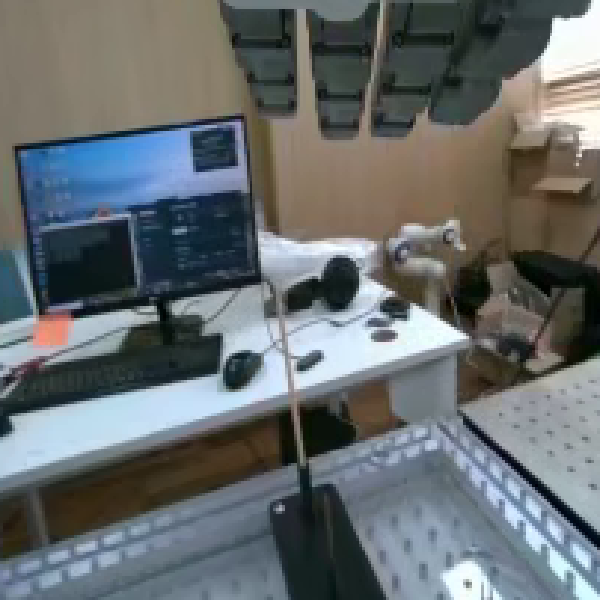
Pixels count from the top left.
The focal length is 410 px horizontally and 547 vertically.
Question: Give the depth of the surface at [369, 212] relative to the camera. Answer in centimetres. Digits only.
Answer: 283.4

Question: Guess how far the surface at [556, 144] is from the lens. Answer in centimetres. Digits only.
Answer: 285.7

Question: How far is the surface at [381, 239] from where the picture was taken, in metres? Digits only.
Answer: 2.898

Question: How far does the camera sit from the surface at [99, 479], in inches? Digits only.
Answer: 76.8

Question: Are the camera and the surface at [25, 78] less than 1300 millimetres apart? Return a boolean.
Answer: false

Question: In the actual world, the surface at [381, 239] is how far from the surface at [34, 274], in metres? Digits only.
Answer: 2.282

